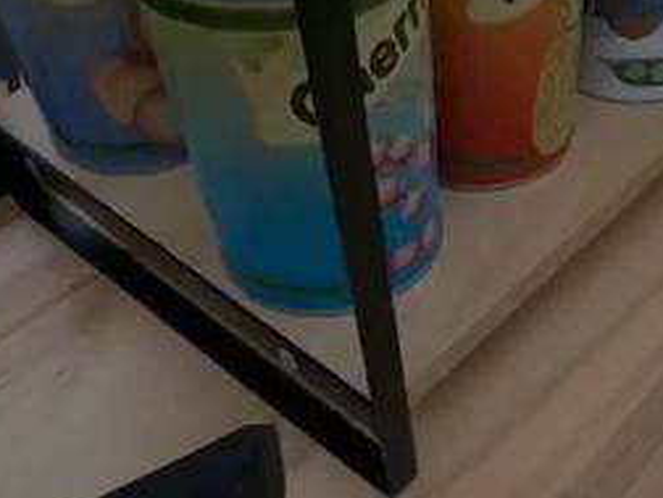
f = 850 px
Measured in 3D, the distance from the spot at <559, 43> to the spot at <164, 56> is 11.0 centimetres.
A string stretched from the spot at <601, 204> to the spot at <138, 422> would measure 16.3 centimetres.
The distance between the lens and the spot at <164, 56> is 20.1 centimetres.
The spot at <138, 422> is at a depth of 28.6 centimetres.
